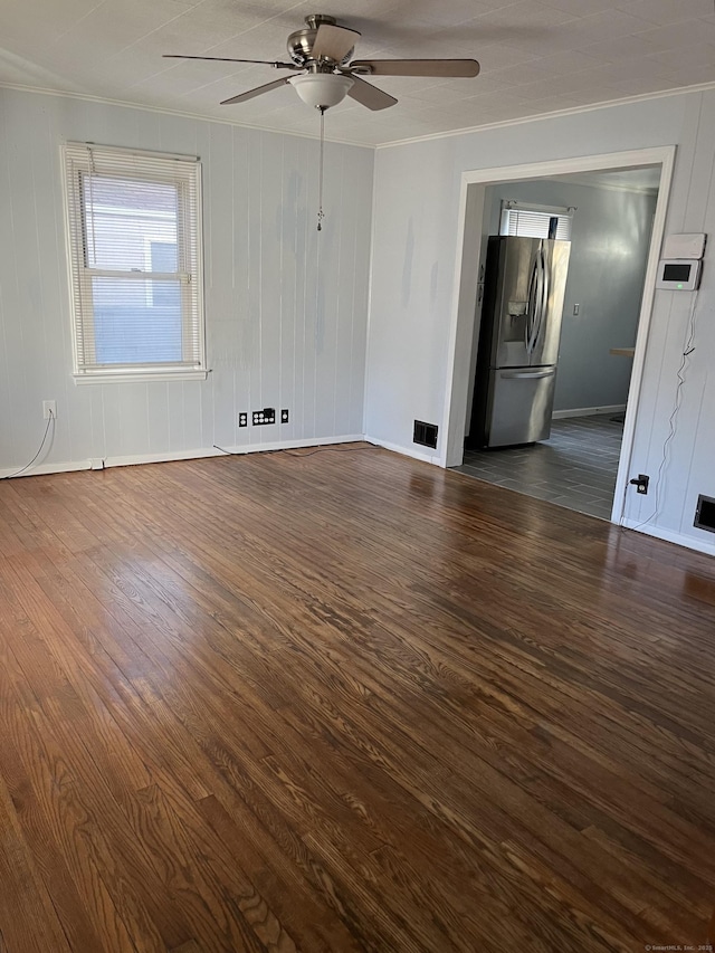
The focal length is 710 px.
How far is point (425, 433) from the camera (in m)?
5.90
